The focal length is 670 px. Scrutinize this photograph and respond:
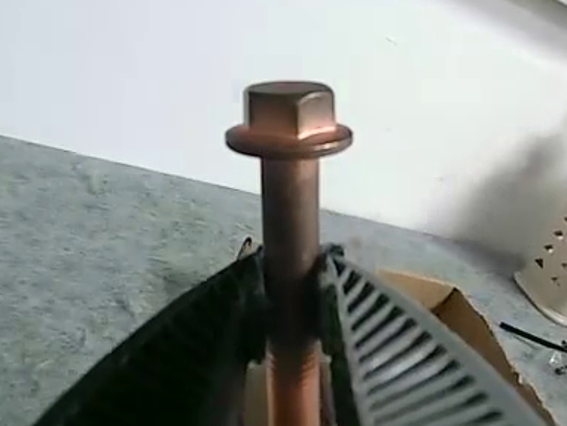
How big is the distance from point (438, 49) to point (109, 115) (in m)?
0.261

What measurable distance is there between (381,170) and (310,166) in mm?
477

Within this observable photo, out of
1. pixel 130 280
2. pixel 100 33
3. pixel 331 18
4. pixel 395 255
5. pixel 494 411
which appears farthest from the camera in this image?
pixel 395 255

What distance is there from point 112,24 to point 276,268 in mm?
361

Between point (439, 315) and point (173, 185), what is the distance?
209 millimetres

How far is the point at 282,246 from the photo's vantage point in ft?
0.372

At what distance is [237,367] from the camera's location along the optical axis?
0.108 metres

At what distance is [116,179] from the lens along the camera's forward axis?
465 mm

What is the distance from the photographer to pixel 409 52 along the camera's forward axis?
523mm

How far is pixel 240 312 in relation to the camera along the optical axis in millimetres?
115

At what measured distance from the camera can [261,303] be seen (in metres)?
0.118

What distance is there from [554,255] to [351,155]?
0.208m

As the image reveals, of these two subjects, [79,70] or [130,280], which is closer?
[130,280]

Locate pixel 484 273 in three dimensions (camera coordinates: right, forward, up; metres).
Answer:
(0.185, 0.616, -0.055)

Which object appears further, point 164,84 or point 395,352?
point 164,84

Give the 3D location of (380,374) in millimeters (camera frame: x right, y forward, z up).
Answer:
(13, 94, -22)

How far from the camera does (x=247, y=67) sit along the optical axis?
48.3 cm

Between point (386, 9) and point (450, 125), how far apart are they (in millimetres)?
131

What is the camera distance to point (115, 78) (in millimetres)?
454

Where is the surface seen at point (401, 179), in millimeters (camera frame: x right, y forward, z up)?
(104, 591, 30)

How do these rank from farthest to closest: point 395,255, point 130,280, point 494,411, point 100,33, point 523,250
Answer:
point 523,250
point 395,255
point 100,33
point 130,280
point 494,411

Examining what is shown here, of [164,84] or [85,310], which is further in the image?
[164,84]

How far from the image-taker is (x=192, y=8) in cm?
44.6
